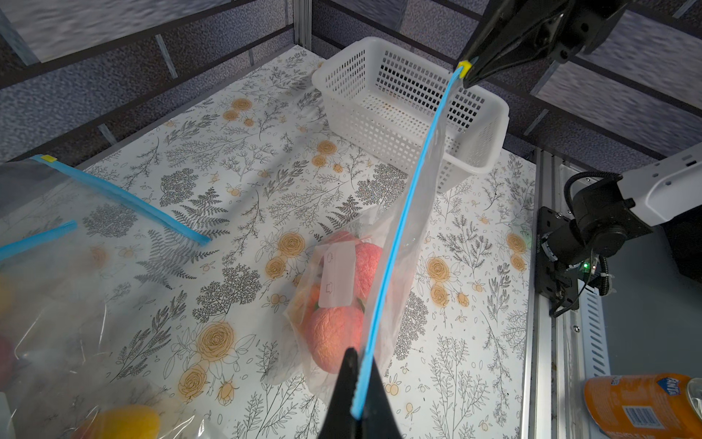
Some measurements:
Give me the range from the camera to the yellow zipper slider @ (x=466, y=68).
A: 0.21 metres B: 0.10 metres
A
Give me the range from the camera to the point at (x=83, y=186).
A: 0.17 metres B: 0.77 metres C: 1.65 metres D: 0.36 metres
D
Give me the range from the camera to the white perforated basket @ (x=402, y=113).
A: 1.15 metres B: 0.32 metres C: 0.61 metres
C
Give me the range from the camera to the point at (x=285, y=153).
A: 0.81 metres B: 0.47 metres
B
